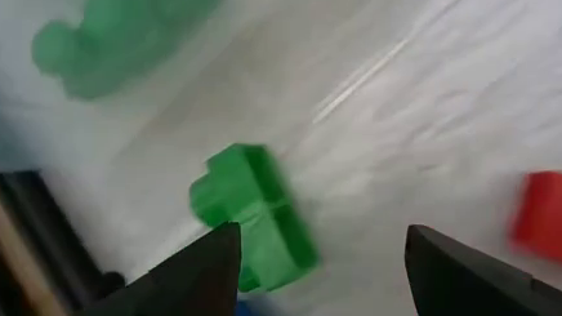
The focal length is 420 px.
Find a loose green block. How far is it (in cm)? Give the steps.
Location: (253, 217)
Opposite edges: (215, 155), (291, 283)
Size in pixels = √((291 - 215)² + (283 - 155)²) = 149 px
Actual size ≈ 6.7 cm
Distance = focal length · actual size / size in pixels = 420 · 6.7 / 149 = 18.9 cm
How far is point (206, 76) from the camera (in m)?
0.226
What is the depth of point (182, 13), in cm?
22.4
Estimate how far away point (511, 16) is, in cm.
18.4
